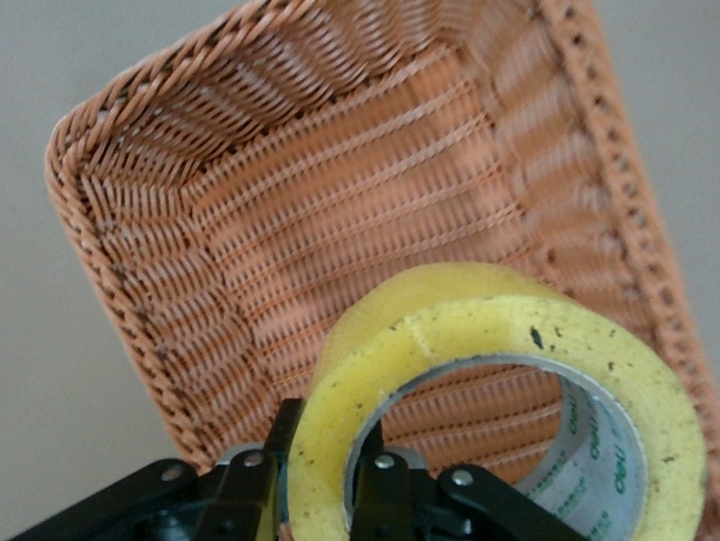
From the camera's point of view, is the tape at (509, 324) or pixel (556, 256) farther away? Pixel (556, 256).
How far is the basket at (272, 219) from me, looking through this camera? 26.5 cm.
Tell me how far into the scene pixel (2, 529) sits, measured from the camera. 33.9 cm.
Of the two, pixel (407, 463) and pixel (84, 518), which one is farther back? Pixel (407, 463).
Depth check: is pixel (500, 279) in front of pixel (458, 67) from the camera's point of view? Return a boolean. True
